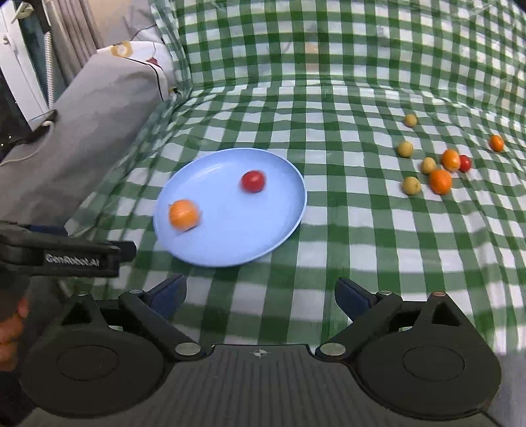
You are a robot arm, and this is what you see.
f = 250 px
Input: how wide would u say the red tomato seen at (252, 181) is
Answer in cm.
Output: Around 3.1 centimeters.
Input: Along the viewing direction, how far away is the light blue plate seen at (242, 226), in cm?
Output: Around 29.7 centimeters.
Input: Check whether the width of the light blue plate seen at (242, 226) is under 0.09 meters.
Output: No.
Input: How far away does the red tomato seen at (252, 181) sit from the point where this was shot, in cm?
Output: Around 31.6 centimeters.
